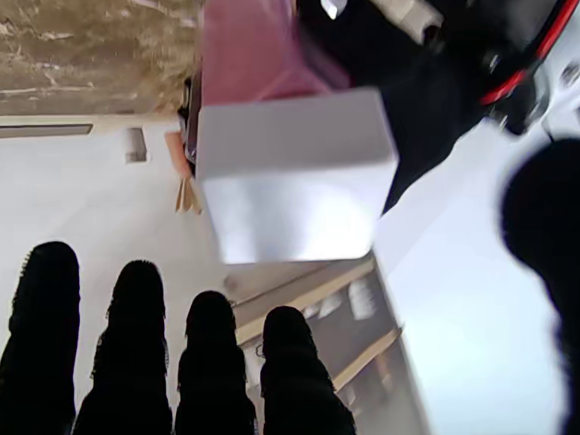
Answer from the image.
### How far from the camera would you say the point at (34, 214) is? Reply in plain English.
About 58.0 centimetres.

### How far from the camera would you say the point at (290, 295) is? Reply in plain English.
About 95.8 centimetres.

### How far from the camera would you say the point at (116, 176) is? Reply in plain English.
About 70.1 centimetres.

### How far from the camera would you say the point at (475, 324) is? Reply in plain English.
About 132.6 centimetres.

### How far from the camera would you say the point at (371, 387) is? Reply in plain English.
About 112.8 centimetres.

